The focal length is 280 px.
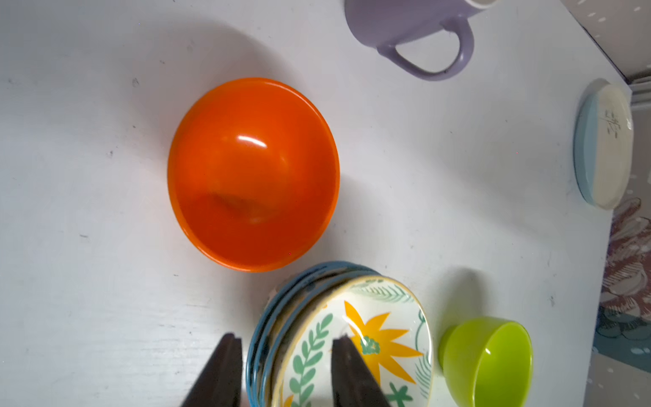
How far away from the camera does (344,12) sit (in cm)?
26.2

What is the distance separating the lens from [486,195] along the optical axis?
404 millimetres

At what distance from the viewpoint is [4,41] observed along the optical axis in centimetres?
13.6

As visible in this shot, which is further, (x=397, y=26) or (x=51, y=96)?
(x=397, y=26)

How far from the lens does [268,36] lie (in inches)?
8.79

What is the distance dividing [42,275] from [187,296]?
8.8 centimetres

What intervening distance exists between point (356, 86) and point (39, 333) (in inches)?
11.66

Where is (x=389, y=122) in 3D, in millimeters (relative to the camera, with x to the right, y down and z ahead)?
(64, -79, 301)

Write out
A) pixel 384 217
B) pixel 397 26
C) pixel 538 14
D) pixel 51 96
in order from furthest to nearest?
pixel 538 14 → pixel 384 217 → pixel 397 26 → pixel 51 96

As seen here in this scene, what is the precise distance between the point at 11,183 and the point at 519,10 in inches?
22.86

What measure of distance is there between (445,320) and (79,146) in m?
0.400

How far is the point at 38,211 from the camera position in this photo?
5.97 inches

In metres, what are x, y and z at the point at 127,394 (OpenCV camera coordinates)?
(-0.137, 0.123, 0.187)

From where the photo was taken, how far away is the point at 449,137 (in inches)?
14.00

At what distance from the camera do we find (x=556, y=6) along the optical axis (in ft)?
1.566

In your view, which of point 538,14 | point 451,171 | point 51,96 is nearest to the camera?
point 51,96

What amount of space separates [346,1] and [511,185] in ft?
1.088

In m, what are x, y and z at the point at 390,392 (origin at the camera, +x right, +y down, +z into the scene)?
(0.044, 0.126, 0.219)

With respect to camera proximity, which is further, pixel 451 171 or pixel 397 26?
pixel 451 171

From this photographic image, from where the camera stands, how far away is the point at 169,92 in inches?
7.34

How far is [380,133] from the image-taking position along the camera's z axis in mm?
296

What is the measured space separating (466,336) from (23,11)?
449mm

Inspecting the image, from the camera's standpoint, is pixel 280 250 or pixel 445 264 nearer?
pixel 280 250
